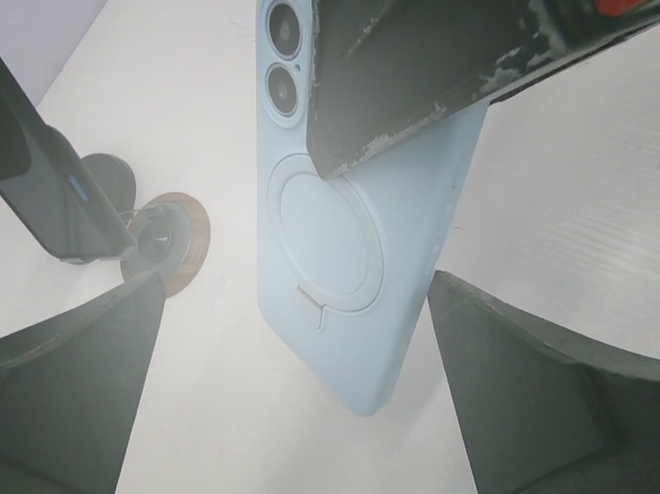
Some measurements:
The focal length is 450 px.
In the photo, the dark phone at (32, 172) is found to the left of the gripper.
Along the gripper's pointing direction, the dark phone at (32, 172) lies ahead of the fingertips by 12.0 cm.
